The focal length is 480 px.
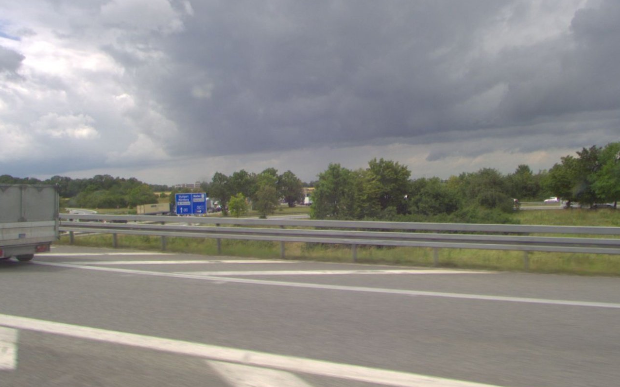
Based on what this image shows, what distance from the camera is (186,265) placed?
10.7 m

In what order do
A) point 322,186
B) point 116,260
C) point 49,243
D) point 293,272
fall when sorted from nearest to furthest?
1. point 293,272
2. point 49,243
3. point 116,260
4. point 322,186

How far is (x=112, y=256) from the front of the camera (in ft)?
40.4

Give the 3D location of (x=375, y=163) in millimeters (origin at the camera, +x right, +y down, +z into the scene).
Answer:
(8947, -3906, 64844)

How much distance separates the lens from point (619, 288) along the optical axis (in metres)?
8.12

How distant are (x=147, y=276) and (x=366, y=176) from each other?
53.0 meters

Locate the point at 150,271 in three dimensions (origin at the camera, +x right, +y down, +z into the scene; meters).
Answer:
(-3.24, 1.54, 9.82)

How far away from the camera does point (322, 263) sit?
38.5 feet

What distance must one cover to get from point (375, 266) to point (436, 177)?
57773mm

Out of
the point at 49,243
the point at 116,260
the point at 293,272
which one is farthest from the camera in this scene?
the point at 116,260

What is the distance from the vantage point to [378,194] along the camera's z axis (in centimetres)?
6621

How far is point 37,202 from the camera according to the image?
10.4 m

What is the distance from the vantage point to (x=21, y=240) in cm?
1003

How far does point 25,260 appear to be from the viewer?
11.6 metres

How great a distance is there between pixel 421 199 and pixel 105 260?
2313 inches

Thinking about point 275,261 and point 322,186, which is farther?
point 322,186

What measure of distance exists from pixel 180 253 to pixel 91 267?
338 centimetres

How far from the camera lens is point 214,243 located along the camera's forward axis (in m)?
14.3

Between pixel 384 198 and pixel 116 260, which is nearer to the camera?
pixel 116 260

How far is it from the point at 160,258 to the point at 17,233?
3.20 meters

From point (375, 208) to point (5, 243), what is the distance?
53.0 metres

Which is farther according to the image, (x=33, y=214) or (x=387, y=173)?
(x=387, y=173)

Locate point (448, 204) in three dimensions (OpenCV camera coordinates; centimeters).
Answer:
(1857, 137, 6346)
